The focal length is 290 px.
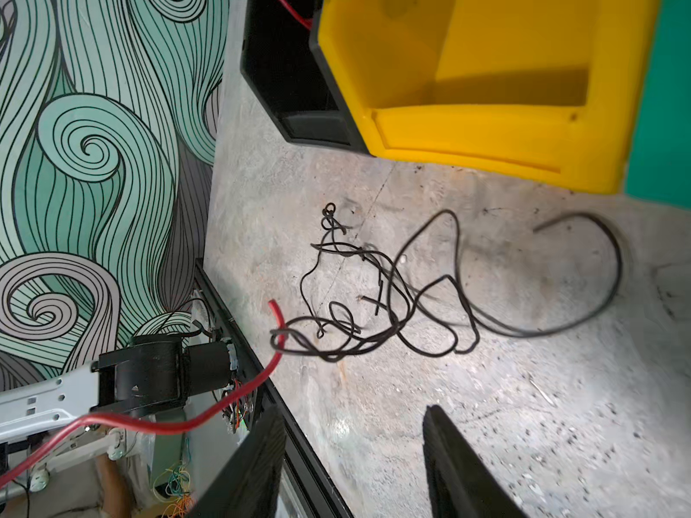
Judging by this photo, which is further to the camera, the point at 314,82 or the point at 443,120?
the point at 314,82

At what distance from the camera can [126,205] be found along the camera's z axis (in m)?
0.569

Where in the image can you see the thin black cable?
[378, 305]

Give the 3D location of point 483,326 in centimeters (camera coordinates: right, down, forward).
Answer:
(7.4, 3.4, 15.4)

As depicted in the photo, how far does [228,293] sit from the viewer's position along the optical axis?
1.593 feet

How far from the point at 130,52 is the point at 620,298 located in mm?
706

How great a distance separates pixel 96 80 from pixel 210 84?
0.180 meters

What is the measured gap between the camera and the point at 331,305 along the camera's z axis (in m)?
0.263

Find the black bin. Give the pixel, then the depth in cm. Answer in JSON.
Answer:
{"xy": [280, 67], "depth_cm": 23.5}

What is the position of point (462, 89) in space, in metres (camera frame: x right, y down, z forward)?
(0.065, -0.089, 0.160)

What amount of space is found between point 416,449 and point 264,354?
0.239 m

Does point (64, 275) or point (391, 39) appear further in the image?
point (64, 275)

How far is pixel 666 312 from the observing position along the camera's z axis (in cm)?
10.2

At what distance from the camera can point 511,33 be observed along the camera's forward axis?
141 mm

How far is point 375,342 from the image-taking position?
0.217m

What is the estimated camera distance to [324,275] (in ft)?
0.889

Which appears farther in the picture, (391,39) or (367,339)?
(367,339)

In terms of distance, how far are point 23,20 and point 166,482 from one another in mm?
875

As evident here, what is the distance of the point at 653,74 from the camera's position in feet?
0.210
